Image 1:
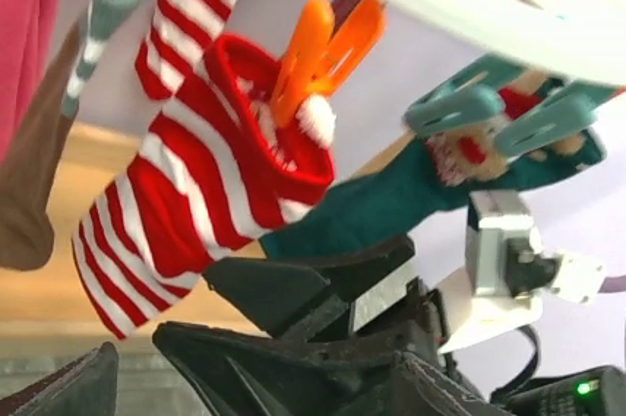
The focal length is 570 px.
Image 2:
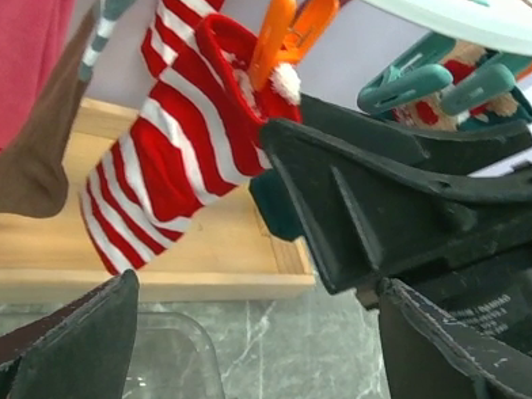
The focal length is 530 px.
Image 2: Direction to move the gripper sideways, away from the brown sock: right.
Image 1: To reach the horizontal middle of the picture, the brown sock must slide right.
